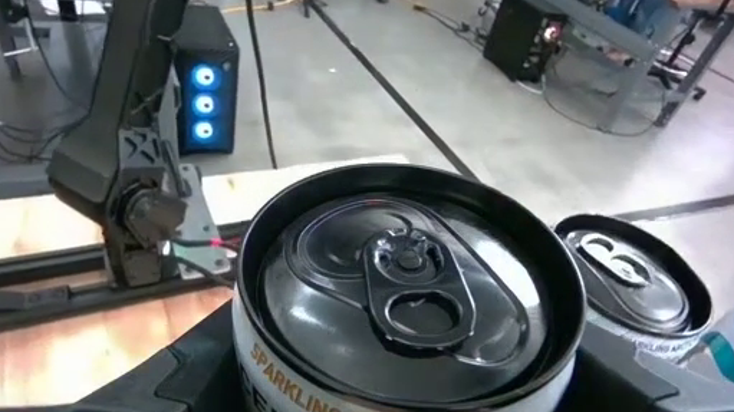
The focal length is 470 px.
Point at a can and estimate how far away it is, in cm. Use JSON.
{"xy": [408, 303], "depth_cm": 7.3}
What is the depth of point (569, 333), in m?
0.072
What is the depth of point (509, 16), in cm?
306.3
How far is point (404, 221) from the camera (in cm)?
8.8
